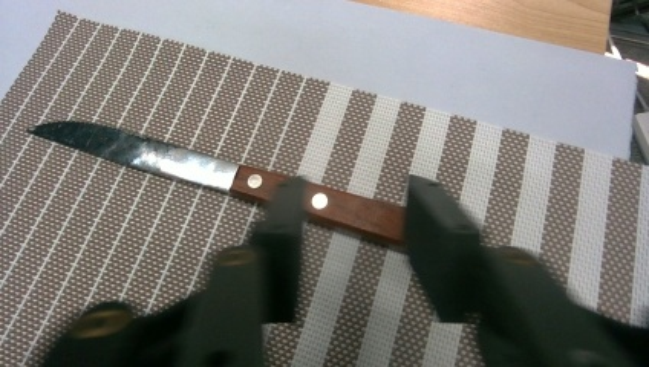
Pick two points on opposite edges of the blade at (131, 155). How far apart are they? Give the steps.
True size ≈ 1.5 cm
Opposite edges: (128, 167), (137, 136)
Apparent size = √((137 − 128)² + (167 − 136)²) = 32 px
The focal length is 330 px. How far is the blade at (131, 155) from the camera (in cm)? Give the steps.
Distance = focal length × true size / apparent size = 330 × 1.5 / 32 = 15.5 cm
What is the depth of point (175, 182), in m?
0.145
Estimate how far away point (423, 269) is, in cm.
8.4
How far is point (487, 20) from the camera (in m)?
0.185
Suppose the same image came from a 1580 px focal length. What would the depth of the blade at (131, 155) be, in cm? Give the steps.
Distance = focal length × true size / apparent size = 1580 × 1.5 / 32 = 74.1 cm
